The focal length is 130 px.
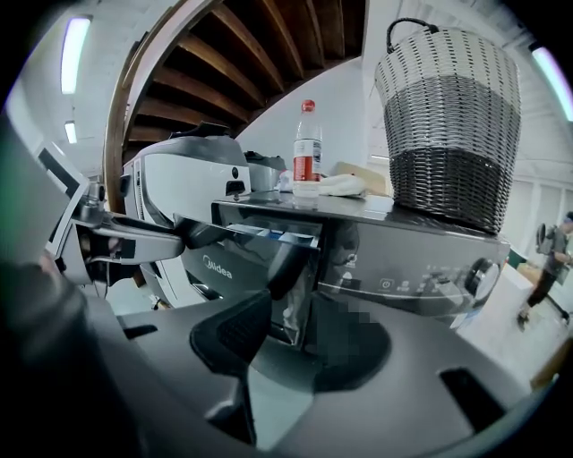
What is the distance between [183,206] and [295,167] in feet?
1.334

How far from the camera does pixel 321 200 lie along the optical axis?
25.4cm

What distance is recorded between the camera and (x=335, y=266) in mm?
159

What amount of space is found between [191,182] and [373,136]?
419.3 centimetres

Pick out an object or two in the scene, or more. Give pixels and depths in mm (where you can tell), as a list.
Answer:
- wicker basket (452, 125)
- red-labelled bottle (307, 147): 258 mm
- washing machine (412, 259): 127 mm

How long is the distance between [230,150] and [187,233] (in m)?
0.542

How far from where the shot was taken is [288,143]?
142.2cm

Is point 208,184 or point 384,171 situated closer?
point 208,184

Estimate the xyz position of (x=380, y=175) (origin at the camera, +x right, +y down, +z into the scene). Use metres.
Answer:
(0.979, -0.536, 1.268)

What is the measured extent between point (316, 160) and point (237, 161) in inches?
18.85

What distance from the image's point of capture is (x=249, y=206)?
194mm

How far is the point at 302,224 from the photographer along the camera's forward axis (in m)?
0.190

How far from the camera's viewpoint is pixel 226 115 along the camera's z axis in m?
1.162

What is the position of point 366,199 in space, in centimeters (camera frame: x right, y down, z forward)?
(20.5, -6.7, 33.2)

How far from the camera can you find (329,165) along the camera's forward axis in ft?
4.686

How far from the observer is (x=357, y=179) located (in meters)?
0.372

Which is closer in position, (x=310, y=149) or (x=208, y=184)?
(x=310, y=149)

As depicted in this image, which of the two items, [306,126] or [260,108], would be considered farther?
[260,108]
